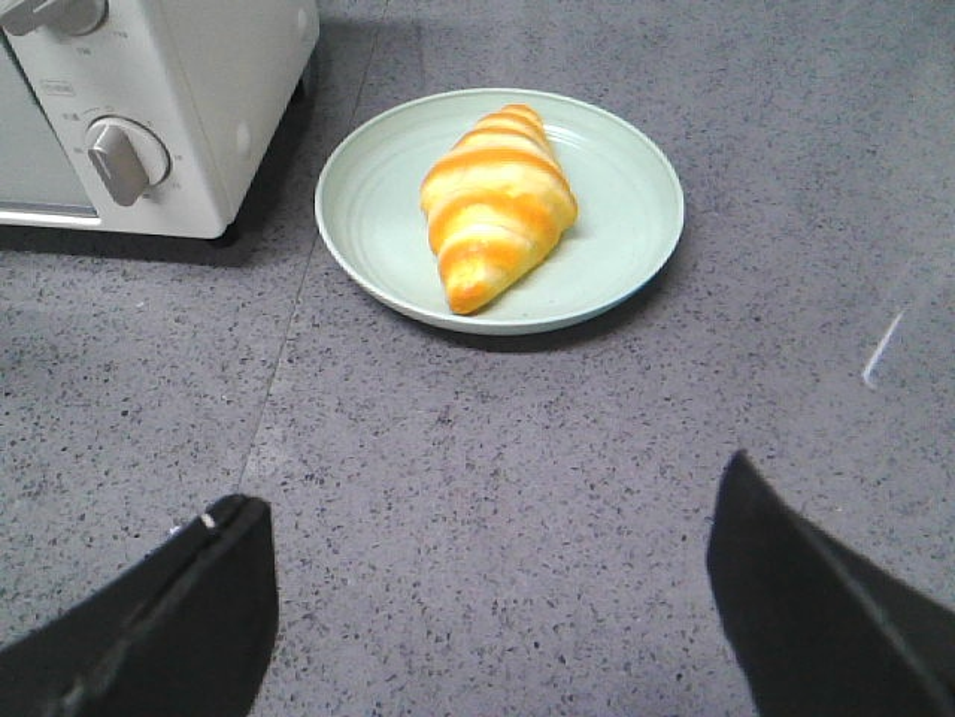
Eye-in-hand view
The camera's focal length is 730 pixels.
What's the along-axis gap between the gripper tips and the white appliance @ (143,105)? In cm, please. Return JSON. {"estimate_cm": 22.8}
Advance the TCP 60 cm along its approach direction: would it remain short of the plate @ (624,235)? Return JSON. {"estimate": false}
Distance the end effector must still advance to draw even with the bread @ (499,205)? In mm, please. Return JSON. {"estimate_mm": 266}
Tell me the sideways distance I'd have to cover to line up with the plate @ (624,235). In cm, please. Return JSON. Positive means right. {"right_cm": 7.8}
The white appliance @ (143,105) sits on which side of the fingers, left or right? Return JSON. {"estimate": "left"}
